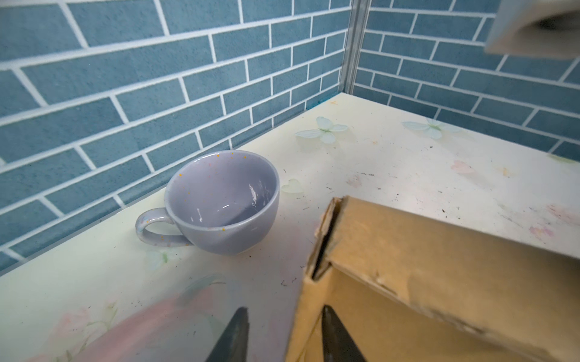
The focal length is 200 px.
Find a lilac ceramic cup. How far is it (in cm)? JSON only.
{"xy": [222, 192], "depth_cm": 27.9}
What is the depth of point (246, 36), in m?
0.35
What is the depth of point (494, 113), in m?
0.46
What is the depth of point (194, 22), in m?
0.28
